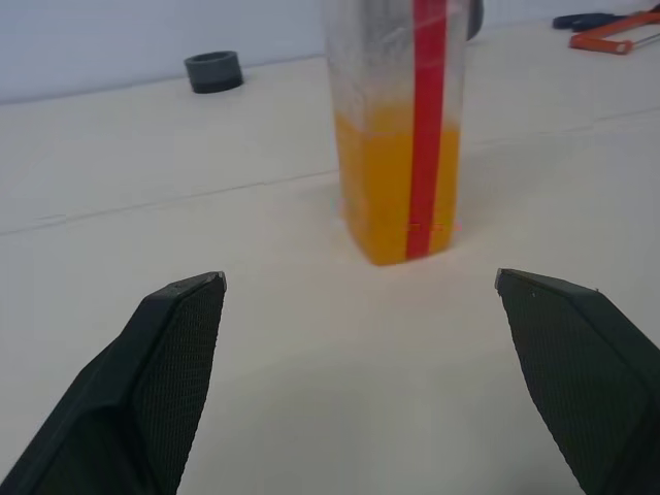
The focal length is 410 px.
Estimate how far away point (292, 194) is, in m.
0.258
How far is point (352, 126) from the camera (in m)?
0.172
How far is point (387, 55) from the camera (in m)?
0.145
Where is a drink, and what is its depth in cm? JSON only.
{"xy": [392, 186], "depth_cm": 17.4}
